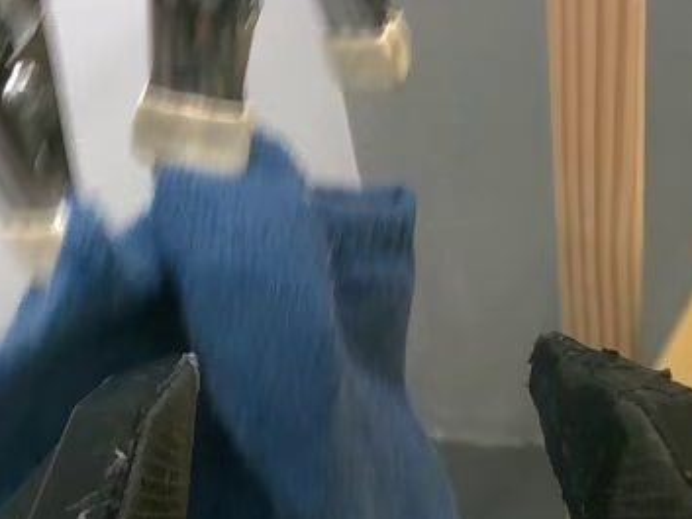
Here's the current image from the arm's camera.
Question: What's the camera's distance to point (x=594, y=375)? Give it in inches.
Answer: 3.5 inches

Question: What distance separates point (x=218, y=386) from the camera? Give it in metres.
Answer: 0.110 metres

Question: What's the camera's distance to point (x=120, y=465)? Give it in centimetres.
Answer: 6.8 centimetres

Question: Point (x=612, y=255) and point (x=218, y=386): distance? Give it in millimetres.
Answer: 392 millimetres

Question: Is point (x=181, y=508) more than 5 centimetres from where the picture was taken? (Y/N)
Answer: Y

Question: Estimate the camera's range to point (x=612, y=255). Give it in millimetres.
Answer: 460 millimetres

